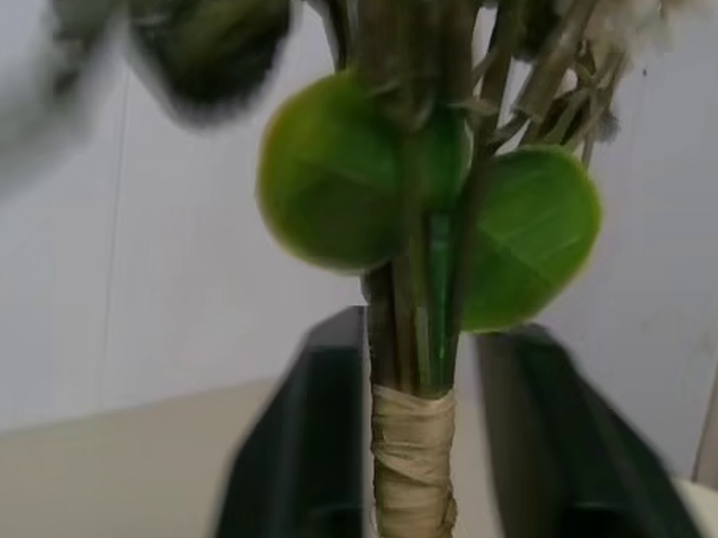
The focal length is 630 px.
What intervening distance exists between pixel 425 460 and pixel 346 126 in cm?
4.8

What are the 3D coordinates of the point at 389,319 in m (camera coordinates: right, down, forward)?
(0.004, 0.007, 0.086)

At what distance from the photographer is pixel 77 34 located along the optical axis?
9.7 cm

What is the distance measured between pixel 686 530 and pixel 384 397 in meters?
0.04

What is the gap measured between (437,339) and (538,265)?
1.7 cm

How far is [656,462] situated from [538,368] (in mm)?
18

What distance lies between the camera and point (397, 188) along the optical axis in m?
0.08

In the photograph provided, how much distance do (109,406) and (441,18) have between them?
0.62 metres

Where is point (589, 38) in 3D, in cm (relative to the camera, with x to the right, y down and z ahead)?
(3.0, -3.0, 8.2)

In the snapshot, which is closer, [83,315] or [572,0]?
[572,0]

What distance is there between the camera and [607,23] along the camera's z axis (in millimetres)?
81

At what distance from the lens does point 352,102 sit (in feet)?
0.25

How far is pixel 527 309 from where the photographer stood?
0.279 ft

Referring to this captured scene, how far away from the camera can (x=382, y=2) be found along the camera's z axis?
7.2 centimetres

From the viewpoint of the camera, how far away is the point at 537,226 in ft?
0.27

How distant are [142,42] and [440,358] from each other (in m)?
0.06

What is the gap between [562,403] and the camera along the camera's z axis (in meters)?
0.08

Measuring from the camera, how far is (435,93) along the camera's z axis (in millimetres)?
75

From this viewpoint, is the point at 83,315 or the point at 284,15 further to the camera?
the point at 83,315

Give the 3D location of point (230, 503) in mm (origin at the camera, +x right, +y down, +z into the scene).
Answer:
(-14, 25, 67)

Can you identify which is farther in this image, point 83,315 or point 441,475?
point 83,315
